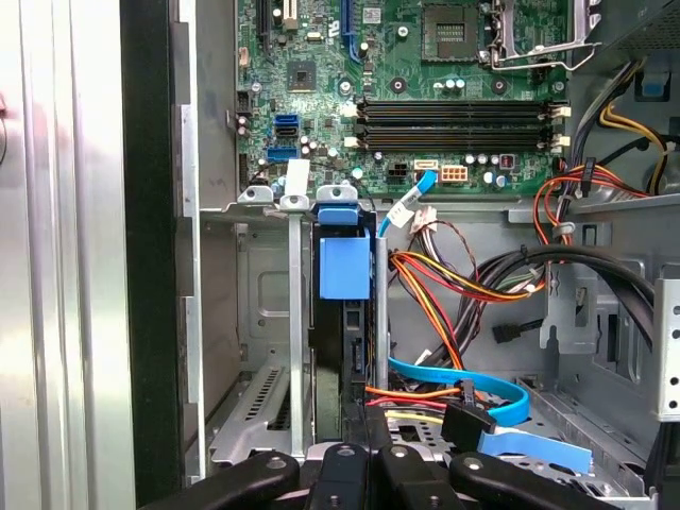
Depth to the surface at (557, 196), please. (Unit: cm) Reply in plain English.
Seen from the camera, the surface at (557, 196) lies at a depth of 31.5 centimetres.

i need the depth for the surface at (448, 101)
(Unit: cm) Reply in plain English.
The surface at (448, 101) is at a depth of 30.8 centimetres.

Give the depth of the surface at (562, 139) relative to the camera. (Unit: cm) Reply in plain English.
In this image, the depth of the surface at (562, 139) is roughly 29.5 centimetres.

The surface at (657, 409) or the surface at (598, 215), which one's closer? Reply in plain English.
Of the two, the surface at (598, 215) and the surface at (657, 409), the one nearest the camera is the surface at (657, 409).

